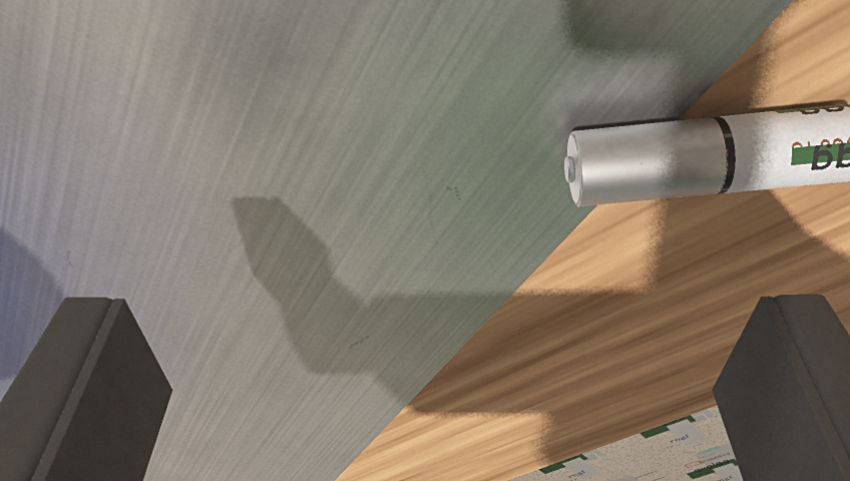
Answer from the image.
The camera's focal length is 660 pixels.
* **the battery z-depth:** 4.6 inches
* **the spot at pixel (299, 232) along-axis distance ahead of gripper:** 1.7 inches
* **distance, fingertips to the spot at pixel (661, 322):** 3.6 inches
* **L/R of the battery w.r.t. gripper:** right
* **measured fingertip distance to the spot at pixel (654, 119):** 2.5 inches
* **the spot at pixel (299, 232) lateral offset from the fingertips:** 1.2 inches to the left
